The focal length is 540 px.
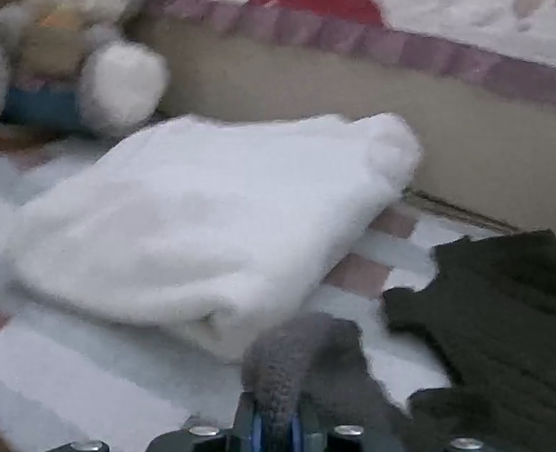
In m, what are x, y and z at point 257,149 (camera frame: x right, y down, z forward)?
(-0.021, -0.082, 0.569)

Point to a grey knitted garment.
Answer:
(285, 367)

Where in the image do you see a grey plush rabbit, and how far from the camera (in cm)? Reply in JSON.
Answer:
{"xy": [61, 24], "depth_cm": 66.0}

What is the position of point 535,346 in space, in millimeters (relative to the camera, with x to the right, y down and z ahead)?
(236, 104, 443)

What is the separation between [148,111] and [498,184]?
46.9 centimetres

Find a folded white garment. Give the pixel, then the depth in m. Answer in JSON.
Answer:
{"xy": [207, 221], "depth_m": 0.436}

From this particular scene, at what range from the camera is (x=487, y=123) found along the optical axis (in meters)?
0.644

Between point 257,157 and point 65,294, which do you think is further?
point 257,157

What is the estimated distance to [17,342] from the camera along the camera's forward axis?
37.4cm

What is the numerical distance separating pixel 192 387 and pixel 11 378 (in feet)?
0.439

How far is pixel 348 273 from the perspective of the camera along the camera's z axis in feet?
1.744

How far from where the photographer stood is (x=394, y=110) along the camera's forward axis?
2.291 ft

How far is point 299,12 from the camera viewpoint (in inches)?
27.95

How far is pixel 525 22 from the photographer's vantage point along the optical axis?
1.895 feet

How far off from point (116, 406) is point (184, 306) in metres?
0.087

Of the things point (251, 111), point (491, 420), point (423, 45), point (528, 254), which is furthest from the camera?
point (251, 111)

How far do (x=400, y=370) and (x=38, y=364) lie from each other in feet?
0.921

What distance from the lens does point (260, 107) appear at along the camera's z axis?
2.584 feet

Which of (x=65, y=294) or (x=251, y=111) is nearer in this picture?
(x=65, y=294)

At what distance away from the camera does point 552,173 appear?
619mm
